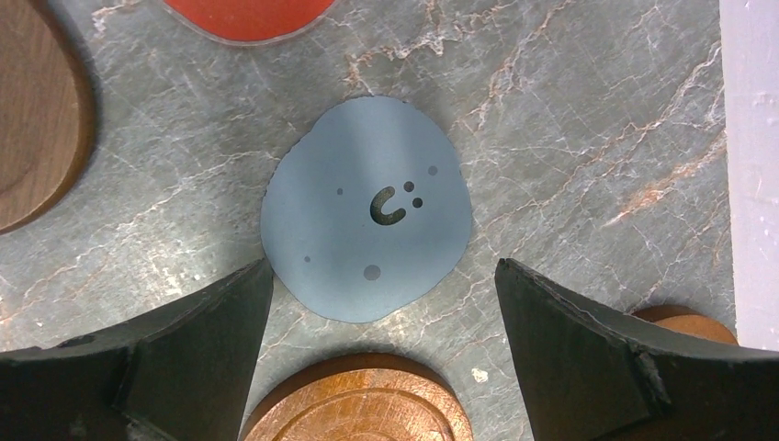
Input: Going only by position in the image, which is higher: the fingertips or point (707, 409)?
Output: the fingertips
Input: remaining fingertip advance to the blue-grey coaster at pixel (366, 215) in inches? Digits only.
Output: 0.7
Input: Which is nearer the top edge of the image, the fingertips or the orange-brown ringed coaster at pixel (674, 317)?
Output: the fingertips
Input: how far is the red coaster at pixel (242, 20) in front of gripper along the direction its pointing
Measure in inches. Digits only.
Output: 2.0
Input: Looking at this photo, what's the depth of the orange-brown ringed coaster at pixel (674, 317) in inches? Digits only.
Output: 7.7
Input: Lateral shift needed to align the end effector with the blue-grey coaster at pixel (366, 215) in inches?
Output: left: 0.3
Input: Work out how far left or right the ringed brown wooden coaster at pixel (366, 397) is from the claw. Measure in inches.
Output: left: 0.3
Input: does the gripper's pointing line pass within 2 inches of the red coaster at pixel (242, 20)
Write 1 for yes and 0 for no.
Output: 0
